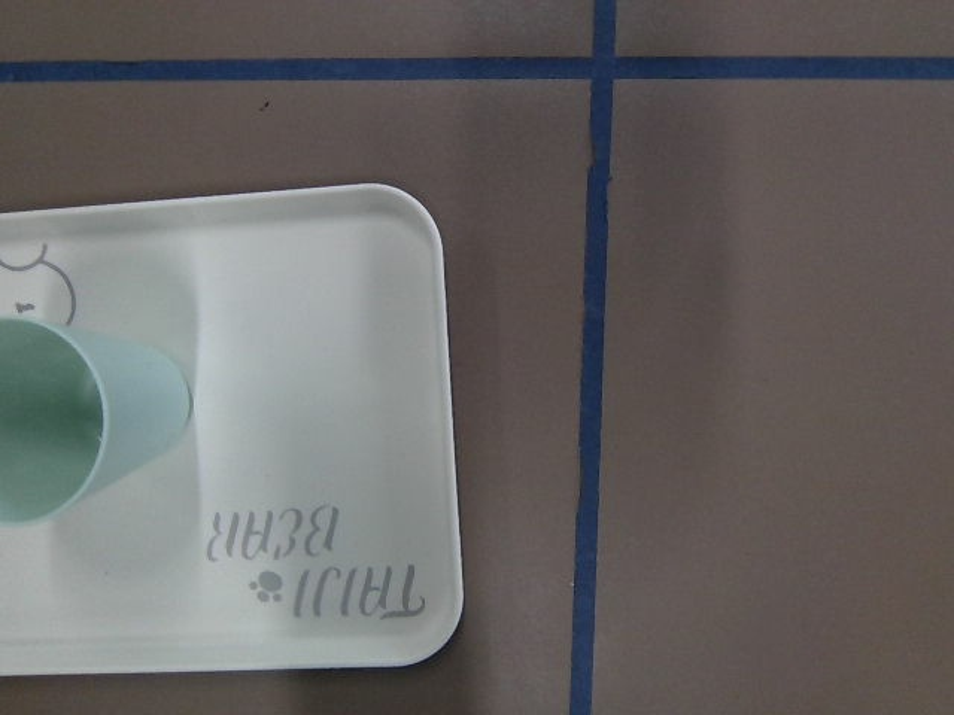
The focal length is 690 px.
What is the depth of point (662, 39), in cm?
31.5
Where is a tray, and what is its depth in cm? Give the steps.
Pixel: (289, 539)
Edge pixels: (221, 197), (232, 668)
Apparent size = sqrt((232 - 221)^2 + (668 - 197)^2) = 471 px
Physical size: about 22.3 cm
Distance = focal length * physical size / apparent size = 690 * 22.3 / 471 = 32.7 cm
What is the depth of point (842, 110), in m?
0.311
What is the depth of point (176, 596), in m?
0.333
